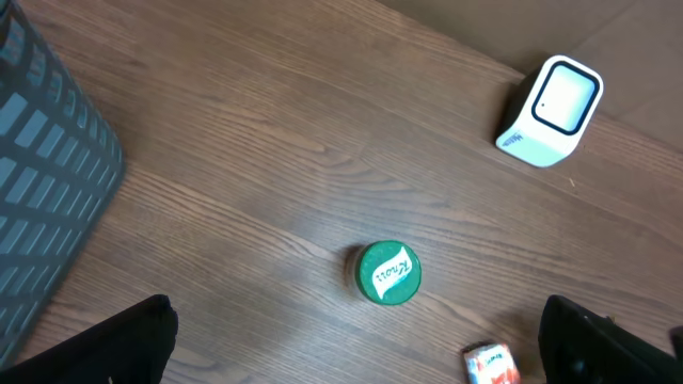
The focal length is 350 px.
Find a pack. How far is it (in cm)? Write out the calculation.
Pixel: (491, 366)
Edge pixels: (462, 362), (513, 362)
Apparent span = 513 - 462 = 51 px
Physical span ≈ 6.0 cm
Depth = focal length × physical span / apparent span = 350 × 6.0 / 51 = 41.2 cm
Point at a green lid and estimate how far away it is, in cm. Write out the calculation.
Pixel: (386, 273)
Edge pixels: (355, 273), (422, 273)
Apparent span = 422 - 355 = 67 px
Physical span ≈ 6.8 cm
Depth = focal length × physical span / apparent span = 350 × 6.8 / 67 = 35.5 cm
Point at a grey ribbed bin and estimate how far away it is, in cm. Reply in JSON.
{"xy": [43, 181], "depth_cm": 25.5}
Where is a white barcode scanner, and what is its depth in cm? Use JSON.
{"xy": [550, 110], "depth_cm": 45.0}
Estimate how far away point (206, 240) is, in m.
0.404
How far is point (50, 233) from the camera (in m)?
0.295
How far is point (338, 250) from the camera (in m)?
0.430
